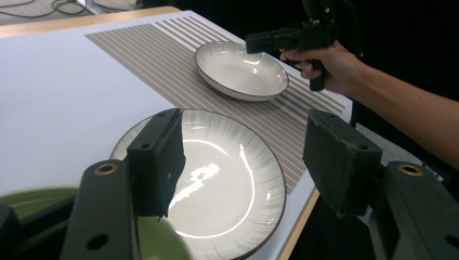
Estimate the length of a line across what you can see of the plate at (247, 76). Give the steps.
Real span ≈ 17.4 cm
Opposite edges: (194, 54), (285, 89)
Span in the image = √((285 − 194)² + (89 − 54)²) = 97 px
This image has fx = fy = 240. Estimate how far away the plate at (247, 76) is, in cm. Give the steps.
Distance from the camera = focal length × real span ÷ span in the image = 240 × 17.4 ÷ 97 = 43.1 cm
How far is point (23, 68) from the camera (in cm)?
33.2
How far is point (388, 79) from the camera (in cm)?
34.6
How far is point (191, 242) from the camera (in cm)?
21.6
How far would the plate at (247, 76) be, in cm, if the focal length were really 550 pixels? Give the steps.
Distance from the camera = focal length × real span ÷ span in the image = 550 × 17.4 ÷ 97 = 98.7 cm
